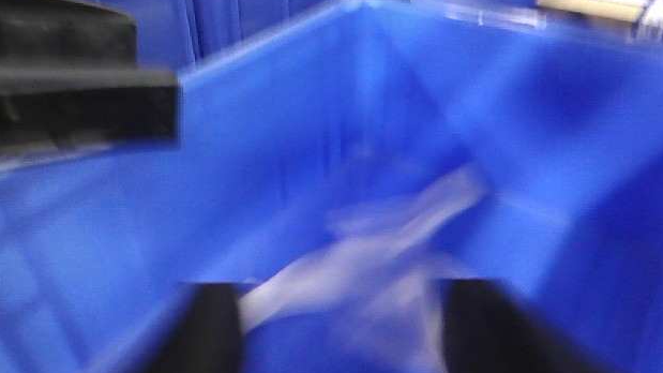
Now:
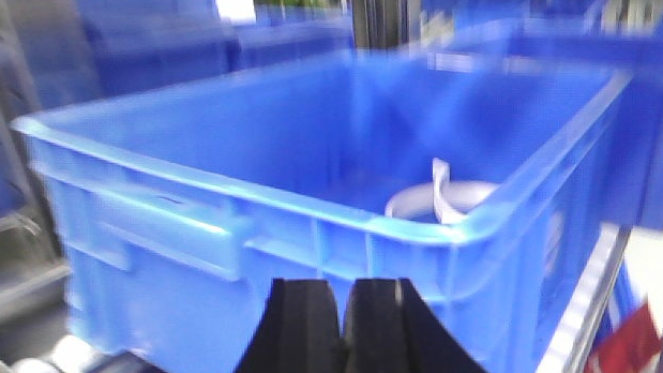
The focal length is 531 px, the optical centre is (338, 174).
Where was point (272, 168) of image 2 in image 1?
[250, 182]
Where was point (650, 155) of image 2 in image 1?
out of view
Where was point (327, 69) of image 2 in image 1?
[323, 27]
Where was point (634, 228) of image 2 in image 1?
out of view
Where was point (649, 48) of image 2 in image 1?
out of view
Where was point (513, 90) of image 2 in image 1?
[593, 75]
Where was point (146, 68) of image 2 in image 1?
hidden
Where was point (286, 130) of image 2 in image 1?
[267, 127]
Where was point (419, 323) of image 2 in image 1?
on the gripper
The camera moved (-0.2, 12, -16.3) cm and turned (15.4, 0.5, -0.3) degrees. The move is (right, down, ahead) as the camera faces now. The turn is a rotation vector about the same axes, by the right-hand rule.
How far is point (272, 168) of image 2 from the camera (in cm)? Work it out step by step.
In image 1: (250, 182)
Lens distortion: small
Corrected for the turn = (250, 182) rotated by (-15.4, -0.5, 0.3) degrees = (241, 329)
Shift in y = 329 - 168 = 161 px
Pixels from centre = 329 - 174 = 155 px
Depth = (focal length · move down - pixels from centre · move ahead) / shift = (531 · 12 - 155 · (-16.3)) / 161 = (6372 - (-2526.5)) / 161 = 8898.5 / 161 = 55.3 cm
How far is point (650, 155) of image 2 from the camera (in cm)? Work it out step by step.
In image 1: out of view, so can't triangulate
Depth by eye ≈ 54.3 cm
